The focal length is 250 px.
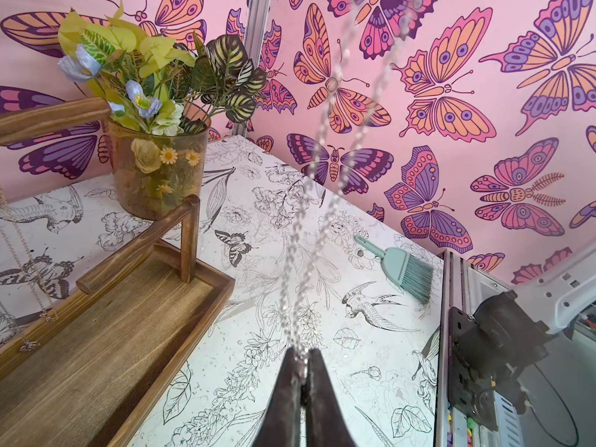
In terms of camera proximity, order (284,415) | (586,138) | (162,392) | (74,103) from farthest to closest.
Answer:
(586,138), (162,392), (74,103), (284,415)

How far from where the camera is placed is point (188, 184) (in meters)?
0.466

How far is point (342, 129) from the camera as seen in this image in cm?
70.5

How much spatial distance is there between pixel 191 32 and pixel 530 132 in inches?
29.85

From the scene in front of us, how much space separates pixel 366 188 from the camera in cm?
73.9

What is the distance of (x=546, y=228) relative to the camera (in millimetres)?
563

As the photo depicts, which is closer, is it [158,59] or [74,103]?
[74,103]

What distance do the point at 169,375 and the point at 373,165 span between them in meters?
0.627

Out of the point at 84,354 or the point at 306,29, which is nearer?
the point at 84,354

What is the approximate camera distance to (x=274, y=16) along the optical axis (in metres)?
0.676

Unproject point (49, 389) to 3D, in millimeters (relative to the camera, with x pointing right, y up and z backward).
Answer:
(-258, -162, -273)

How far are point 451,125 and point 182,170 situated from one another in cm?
58.5

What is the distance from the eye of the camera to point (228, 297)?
0.390m

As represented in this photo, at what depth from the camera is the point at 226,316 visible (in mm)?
387

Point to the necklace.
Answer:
(319, 135)

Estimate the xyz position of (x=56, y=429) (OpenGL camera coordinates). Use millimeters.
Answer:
(-233, -187, -254)

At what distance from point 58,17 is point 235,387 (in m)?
0.553

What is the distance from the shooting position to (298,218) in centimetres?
60.5
